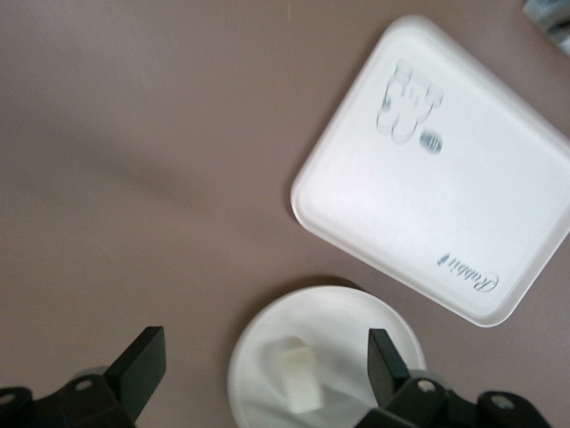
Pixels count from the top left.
Depth reading at the plate at (346, 321)? Give it in millimeters.

380 mm

does the point at (386, 272) sit closer to the lens than the point at (126, 62) does

no

Between the point at (105, 85) and the point at (497, 115), which is nearer the lens?

the point at (105, 85)

Checking: how far is the point at (386, 354) from my camera right now? Give it in millimeters.

124 mm

Say whether the point at (308, 351) is located less than 220 mm from the camera that shot this.

no

Any idea how far the plate at (346, 321) is from the point at (386, 272)? Give it in millimeters.

70 mm

Please report the distance between the lens and the point at (492, 324). Give it in millimeters.

418 mm

